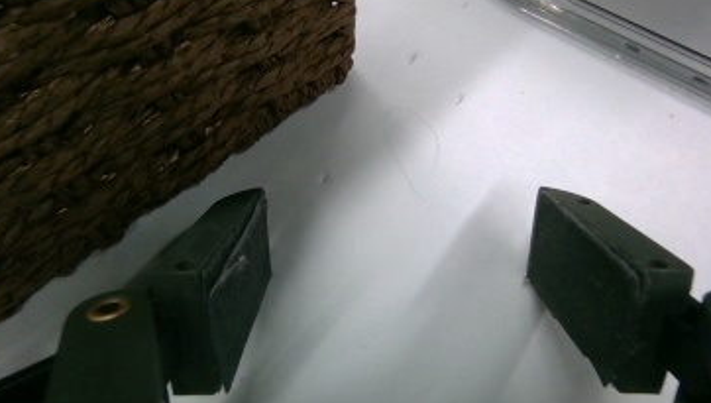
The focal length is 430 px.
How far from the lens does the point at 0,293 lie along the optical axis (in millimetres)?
89

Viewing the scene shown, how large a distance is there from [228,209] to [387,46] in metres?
0.089

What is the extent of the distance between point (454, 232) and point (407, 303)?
0.022 metres

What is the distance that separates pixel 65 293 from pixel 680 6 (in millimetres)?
214

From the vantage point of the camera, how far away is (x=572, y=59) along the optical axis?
13.9cm

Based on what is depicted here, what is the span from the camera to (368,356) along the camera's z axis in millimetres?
95

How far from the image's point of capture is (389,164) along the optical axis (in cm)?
11.9

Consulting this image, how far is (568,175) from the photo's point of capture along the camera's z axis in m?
0.117

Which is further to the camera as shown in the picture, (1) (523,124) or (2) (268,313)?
(1) (523,124)

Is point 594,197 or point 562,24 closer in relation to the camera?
point 594,197

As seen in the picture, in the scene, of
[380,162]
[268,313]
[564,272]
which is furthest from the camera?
[380,162]

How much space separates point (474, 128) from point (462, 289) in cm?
5.0

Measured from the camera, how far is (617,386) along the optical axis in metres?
0.067

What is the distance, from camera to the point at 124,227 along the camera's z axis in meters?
0.105

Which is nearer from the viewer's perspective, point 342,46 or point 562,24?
point 342,46

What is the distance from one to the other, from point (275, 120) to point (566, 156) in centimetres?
8.3

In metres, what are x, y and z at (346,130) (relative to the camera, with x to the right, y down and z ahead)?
(-0.003, -0.021, 0.125)

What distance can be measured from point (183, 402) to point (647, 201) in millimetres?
122

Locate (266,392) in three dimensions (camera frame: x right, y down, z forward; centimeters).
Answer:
(-1.9, 4.1, 9.2)

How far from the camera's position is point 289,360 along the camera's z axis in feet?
0.310

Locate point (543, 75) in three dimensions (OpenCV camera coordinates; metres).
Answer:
(0.060, -0.041, 0.135)

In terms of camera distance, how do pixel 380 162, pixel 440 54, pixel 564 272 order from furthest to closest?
1. pixel 440 54
2. pixel 380 162
3. pixel 564 272

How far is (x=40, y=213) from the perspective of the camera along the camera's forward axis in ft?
0.281
